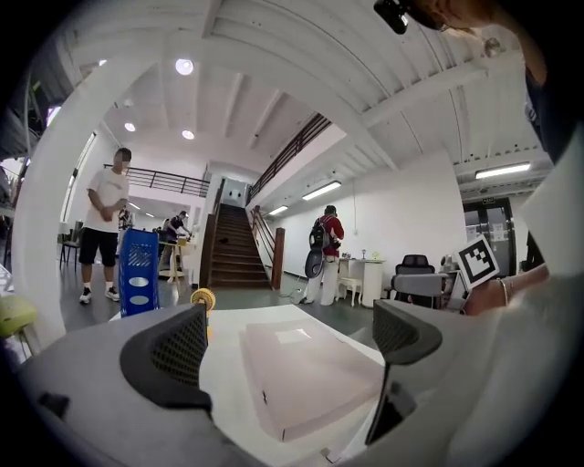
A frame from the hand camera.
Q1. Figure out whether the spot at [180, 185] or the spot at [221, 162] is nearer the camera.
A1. Going with the spot at [180, 185].

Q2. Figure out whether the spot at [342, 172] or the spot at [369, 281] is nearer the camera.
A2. Going with the spot at [369, 281].

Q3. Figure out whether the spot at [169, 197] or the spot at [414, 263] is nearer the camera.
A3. Going with the spot at [414, 263].

